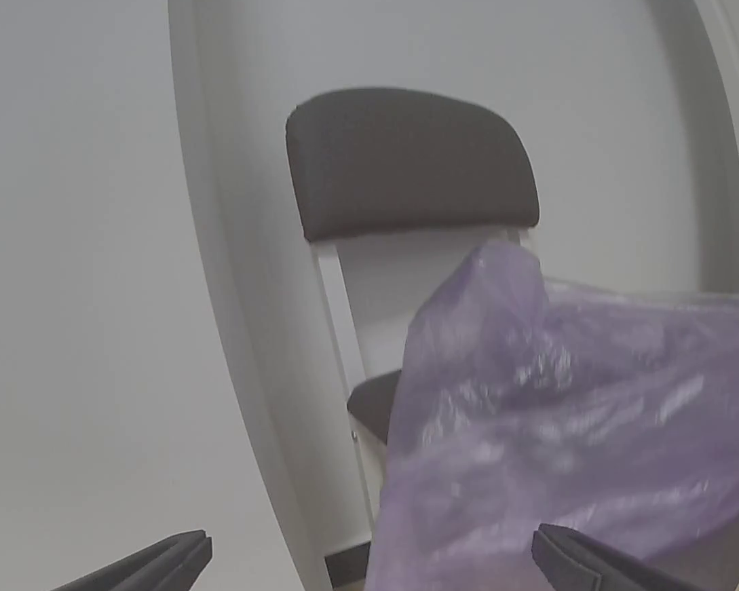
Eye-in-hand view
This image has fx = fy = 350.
- What is the distance between the camera and the surface at [554, 69]?
A) 61.9 centimetres
B) 130.7 centimetres
- A) 61.9 centimetres
- How far is the surface at [299, 309] from me, looking through this camera?
A) 18.1 centimetres
B) 48.8 centimetres
C) 11.0 centimetres
D) 29.7 centimetres
- B) 48.8 centimetres
- Guess how far the surface at [70, 370] is from the lens.
A) 8.0 centimetres
B) 3.8 centimetres
C) 16.8 centimetres
- C) 16.8 centimetres
- How long would a straight line from the surface at [554, 69] to the surface at [320, 561] be?
A) 50.4 centimetres
B) 102.8 centimetres
- B) 102.8 centimetres
- is the surface at [120, 81] nearer to camera compared to the surface at [320, 561]
A) Yes
B) No
- A) Yes
- How far is the surface at [188, 455] from where the picture was taken?
A) 63.1 centimetres
B) 34.8 centimetres
C) 19.2 centimetres
D) 114.6 centimetres
- C) 19.2 centimetres
- In the actual world, the surface at [120, 81] is how far from the surface at [188, 455]?
A) 5.9 centimetres
B) 24.0 centimetres
C) 48.3 centimetres
D) 11.9 centimetres
- B) 24.0 centimetres
- Along the viewing direction, how far away is the surface at [164, 335]?
A) 9.5 centimetres
B) 18.8 centimetres
C) 4.8 centimetres
D) 2.4 centimetres
- B) 18.8 centimetres
